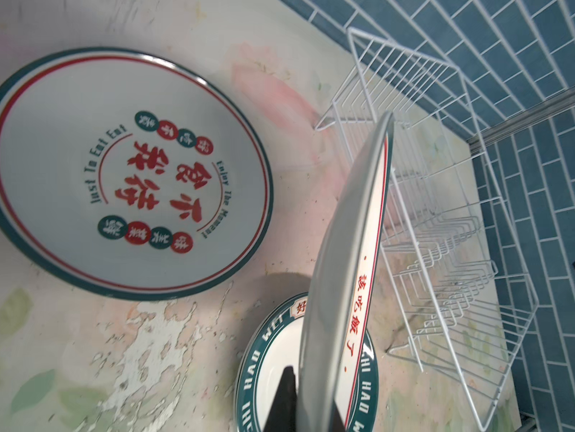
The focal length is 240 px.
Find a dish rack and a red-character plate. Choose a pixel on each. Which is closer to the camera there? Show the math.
Dish rack: pixel (472, 330), depth ≈ 53.2 cm
Red-character plate: pixel (122, 167), depth ≈ 20.1 cm
Compare the depths: 20.1 < 53.2
Closer: red-character plate
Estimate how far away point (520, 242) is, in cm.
65.8
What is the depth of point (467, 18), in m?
0.455
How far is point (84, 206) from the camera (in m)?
0.182
